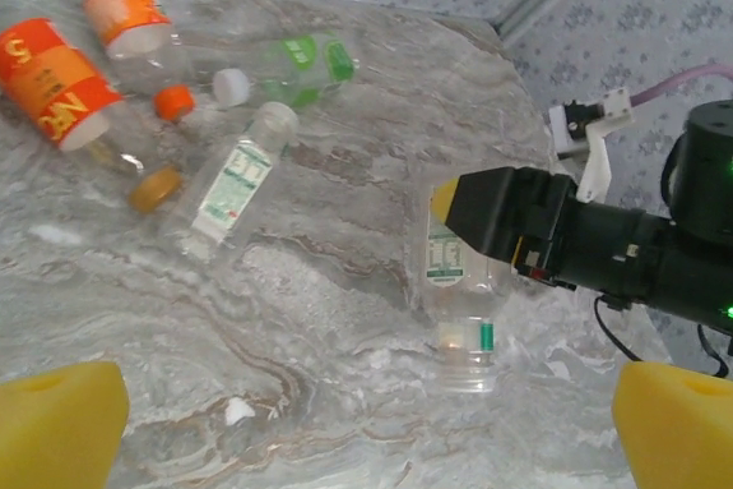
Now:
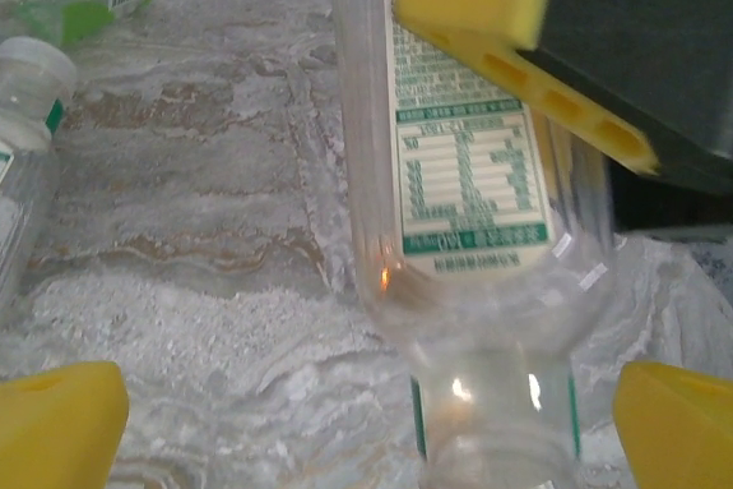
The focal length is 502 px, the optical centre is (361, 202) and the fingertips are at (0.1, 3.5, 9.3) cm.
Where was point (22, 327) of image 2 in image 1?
[235, 266]
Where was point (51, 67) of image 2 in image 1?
[289, 122]
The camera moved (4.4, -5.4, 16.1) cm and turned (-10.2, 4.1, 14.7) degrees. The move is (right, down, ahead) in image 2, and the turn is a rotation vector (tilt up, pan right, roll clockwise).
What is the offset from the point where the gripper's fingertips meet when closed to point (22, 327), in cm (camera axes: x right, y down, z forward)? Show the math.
Match in image 1: (235, 266)
Lens distortion: small
Without the rotation = (235, 266) rotated by (10.2, -4.1, -14.7) degrees = (207, 212)
Parallax in x = 207 − 22 = 185 px
Pixels from centre = 207 − 361 = -154 px
Depth = (focal length × move right − pixels from centre × move ahead) / parallax = (502 × 4.4 − (-154) × 16.1) / 185 = (2208.8 − (-2479.4)) / 185 = 4688.2 / 185 = 25.3 cm
Right of the camera ≈ -17.3 cm
Down from the camera ≈ 6.4 cm
From the fingertips = (right, down, depth) − fingertips = (-17.3, 6.4, 25.3) − (0.1, 3.5, 9.3) = (-17.4, 2.9, 16.0) cm
Between the fingers? no
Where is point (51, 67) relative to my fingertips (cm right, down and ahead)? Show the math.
Match in image 1: (289, 122)
Lens distortion: small
Without the rotation = (289, 122) rotated by (10.2, -4.1, -14.7) degrees = (217, 53)
Parallax in x = 217 − 51 = 166 px
Pixels from centre = 217 − 361 = -144 px
Depth = (focal length × move right − pixels from centre × move ahead) / parallax = (502 × 4.4 − (-144) × 16.1) / 166 = (2208.8 − (-2318.4)) / 166 = 4527.2 / 166 = 27.3 cm
Right of the camera ≈ -17.1 cm
Down from the camera ≈ -7.5 cm
From the fingertips = (right, down, depth) − fingertips = (-17.1, -7.5, 27.3) − (0.1, 3.5, 9.3) = (-17.2, -11.0, 18.0) cm
Between the fingers? no
